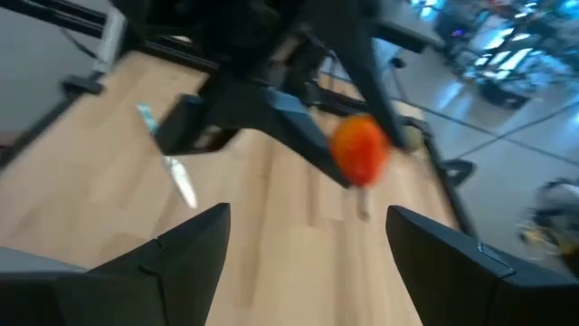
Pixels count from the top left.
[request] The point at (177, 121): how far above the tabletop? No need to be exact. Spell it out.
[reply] ten inches
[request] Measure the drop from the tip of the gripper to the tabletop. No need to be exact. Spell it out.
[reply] eleven inches
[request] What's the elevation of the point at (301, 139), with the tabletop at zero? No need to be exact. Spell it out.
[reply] eleven inches
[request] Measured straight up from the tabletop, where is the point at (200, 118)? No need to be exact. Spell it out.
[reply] ten inches
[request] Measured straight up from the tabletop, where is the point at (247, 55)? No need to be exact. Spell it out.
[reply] twelve inches
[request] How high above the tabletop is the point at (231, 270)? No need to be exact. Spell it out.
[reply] zero inches
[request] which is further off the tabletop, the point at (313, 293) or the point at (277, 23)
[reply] the point at (277, 23)
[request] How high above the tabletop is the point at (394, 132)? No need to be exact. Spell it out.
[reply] twelve inches
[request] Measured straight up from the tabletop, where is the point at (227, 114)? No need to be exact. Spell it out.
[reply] eleven inches
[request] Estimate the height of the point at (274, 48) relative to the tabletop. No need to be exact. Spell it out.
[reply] twelve inches
